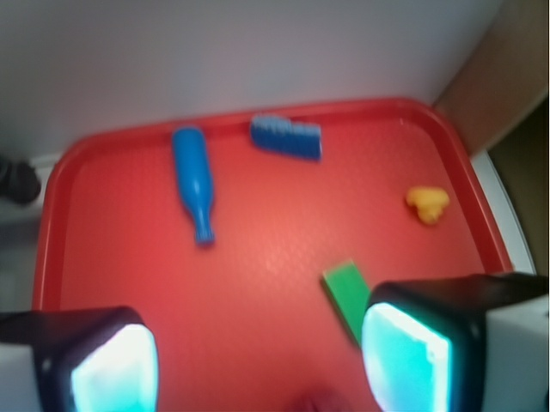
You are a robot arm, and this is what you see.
Question: Depth reading at the spot at x=157, y=158? (in millimeters) No need to be exact.
Answer: Somewhere near 284 millimeters.

Question: The spot at x=83, y=125: more than 130 millimeters from the lens or not?
Answer: Yes

Question: What's the z-distance of the spot at x=467, y=46 from the camera? (in millimeters) No need to be exact.
Answer: Roughly 245 millimeters from the viewpoint.

Question: Distance of the spot at x=380, y=149 from the lens? (in millimeters) No need to be exact.
Answer: About 285 millimeters from the camera.

Question: Give me the range from the camera to the spot at x=61, y=33. (in millimeters) No need to be exact.
Answer: Close to 196 millimeters.

Question: How far from the spot at x=157, y=158 is the spot at x=61, y=33? (in millimeters) No need to be exact.
Answer: The distance is about 129 millimeters.

Question: So how far is the spot at x=467, y=46 from the spot at x=500, y=94? (in millimeters) No need to be exact.
Answer: Estimated: 57 millimeters.

Question: Quick one: depth of the spot at x=356, y=159? (in millimeters) No need to be exact.
Answer: 281 millimeters.

